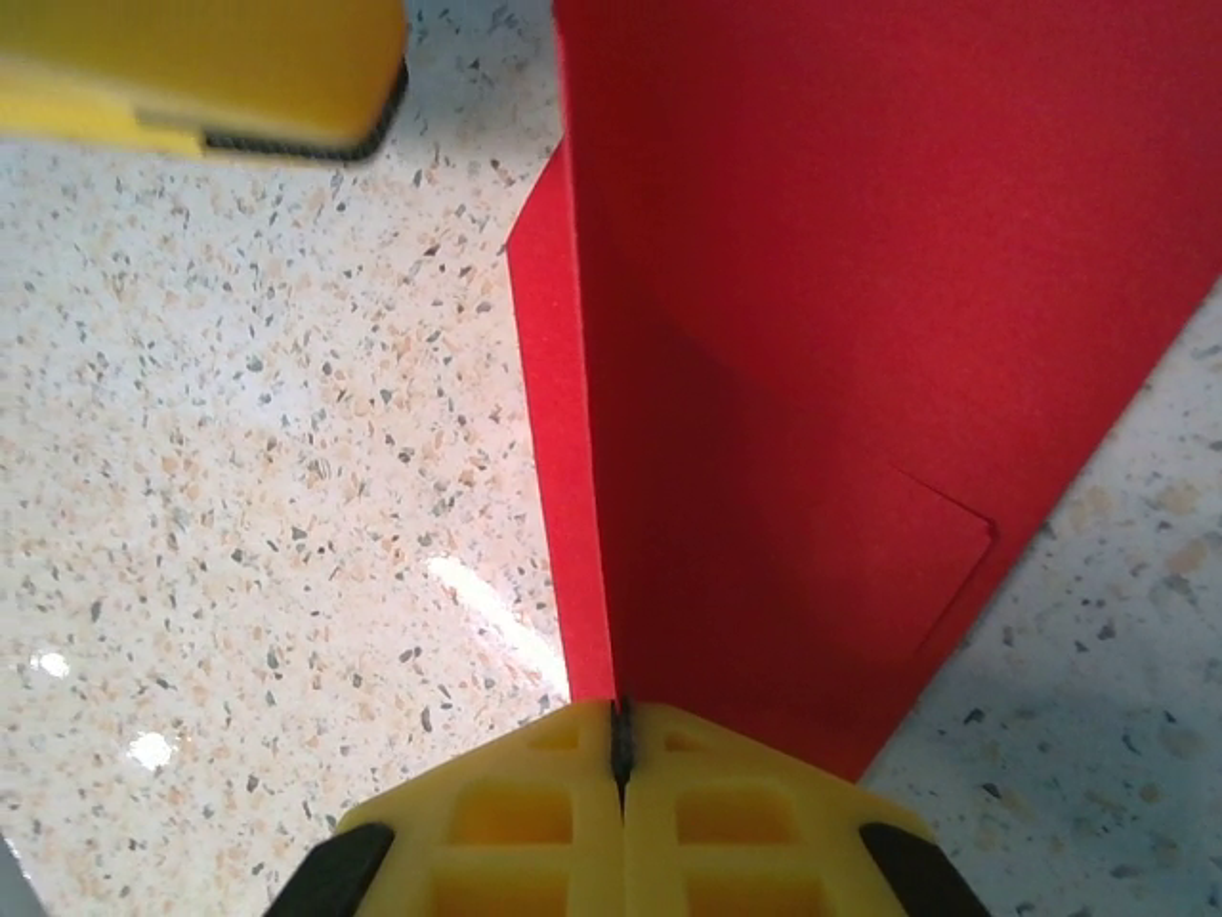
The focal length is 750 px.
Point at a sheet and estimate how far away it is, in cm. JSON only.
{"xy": [823, 383], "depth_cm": 10.3}
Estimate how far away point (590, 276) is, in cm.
11.7
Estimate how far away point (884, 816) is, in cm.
6.3
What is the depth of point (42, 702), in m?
0.179
